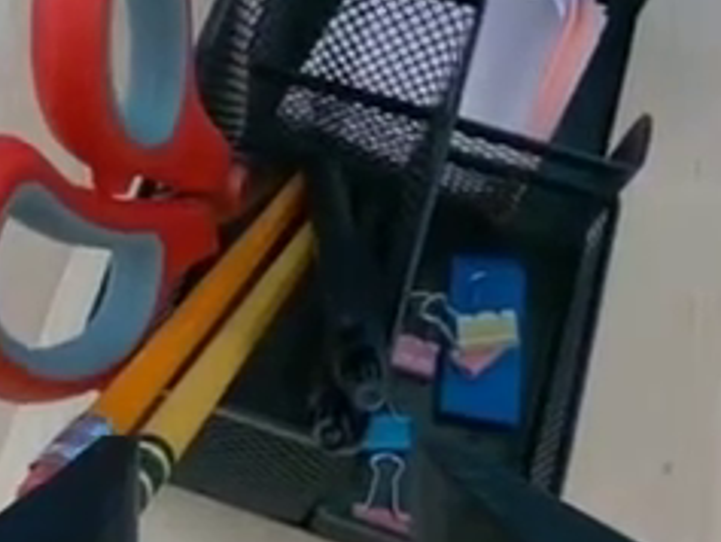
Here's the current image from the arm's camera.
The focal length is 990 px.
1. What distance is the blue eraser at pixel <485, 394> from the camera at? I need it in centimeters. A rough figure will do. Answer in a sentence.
From the viewpoint of this photo, the blue eraser at pixel <485, 394> is 28 cm away.
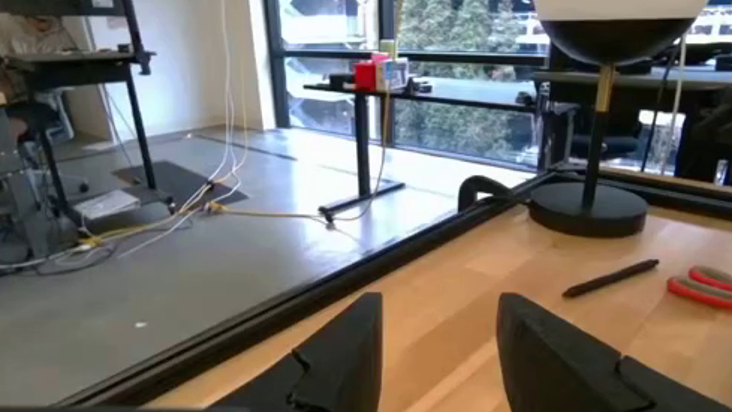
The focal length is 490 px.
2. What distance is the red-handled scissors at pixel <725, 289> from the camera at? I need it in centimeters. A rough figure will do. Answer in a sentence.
From the viewpoint of this photo, the red-handled scissors at pixel <725, 289> is 44 cm away.
